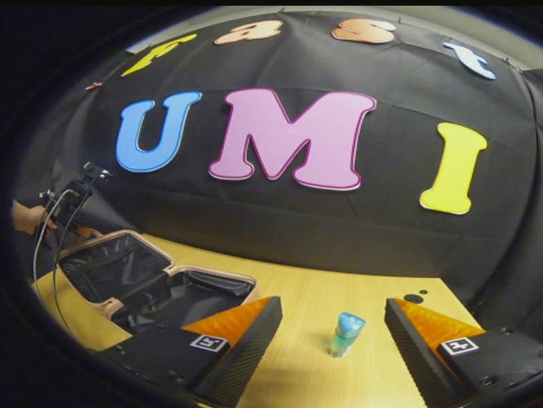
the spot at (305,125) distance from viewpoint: 46.4 cm
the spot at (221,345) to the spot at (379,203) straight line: 49.0 cm
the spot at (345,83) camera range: 42.3 cm
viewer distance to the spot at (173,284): 43.7 cm
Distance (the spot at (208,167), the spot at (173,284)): 33.0 cm
